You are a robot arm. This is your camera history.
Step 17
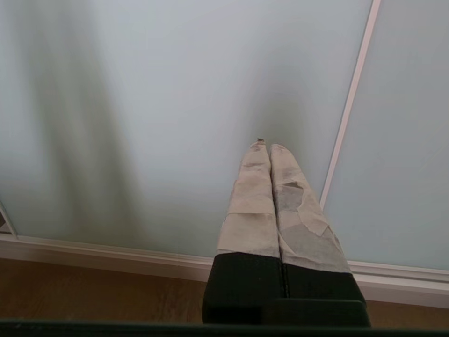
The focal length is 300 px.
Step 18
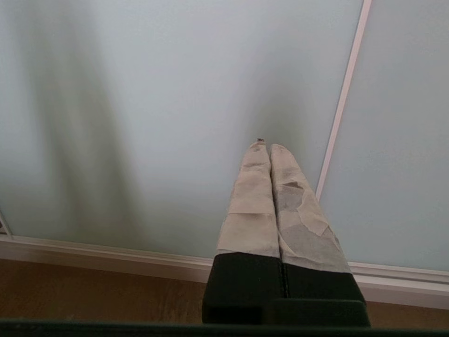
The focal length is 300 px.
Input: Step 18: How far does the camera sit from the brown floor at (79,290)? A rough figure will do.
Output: ~0.85 meters
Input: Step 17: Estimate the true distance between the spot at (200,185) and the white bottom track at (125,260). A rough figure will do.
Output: ~0.36 meters
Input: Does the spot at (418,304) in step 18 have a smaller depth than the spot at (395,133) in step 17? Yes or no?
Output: No
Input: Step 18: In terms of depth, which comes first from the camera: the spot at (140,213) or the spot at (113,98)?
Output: The spot at (113,98)
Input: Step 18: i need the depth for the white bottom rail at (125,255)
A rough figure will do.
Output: ~0.87 meters
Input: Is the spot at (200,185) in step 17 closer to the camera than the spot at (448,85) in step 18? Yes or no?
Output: No
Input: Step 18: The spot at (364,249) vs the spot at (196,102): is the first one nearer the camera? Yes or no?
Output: No
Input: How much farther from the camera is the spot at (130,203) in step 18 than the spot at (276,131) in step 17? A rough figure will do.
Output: 0.16 meters
